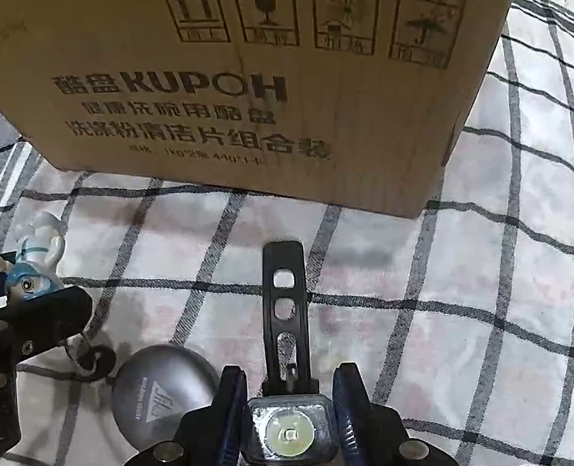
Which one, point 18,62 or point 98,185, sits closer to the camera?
point 18,62

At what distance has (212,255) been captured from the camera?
0.203 metres

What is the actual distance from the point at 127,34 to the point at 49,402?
192 mm

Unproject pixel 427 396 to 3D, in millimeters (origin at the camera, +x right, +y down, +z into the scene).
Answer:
(67, 76, 166)

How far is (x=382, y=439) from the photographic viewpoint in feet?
0.268

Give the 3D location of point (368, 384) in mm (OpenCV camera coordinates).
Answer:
(38, 70, 171)

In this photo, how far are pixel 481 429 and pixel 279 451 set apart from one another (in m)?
0.115

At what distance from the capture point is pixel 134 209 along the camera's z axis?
21.9 cm

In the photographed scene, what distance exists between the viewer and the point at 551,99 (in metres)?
0.229

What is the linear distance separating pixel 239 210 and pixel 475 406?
15.8 cm

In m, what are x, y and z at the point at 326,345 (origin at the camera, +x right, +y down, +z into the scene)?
(0.019, 0.053, 0.180)

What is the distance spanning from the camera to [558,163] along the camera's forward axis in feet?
0.682

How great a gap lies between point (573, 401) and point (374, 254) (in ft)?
0.451

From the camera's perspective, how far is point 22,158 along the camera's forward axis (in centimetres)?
25.0

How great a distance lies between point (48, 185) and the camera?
229 millimetres

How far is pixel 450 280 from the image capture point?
18.6 cm

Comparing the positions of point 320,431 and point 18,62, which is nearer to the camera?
point 320,431

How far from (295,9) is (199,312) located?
0.147 metres

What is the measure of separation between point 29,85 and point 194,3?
0.103 metres

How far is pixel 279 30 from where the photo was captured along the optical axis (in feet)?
0.339

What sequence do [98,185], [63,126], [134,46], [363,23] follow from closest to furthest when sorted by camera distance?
[363,23] < [134,46] < [63,126] < [98,185]

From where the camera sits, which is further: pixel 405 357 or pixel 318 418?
pixel 405 357

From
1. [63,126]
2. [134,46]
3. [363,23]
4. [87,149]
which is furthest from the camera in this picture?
[87,149]
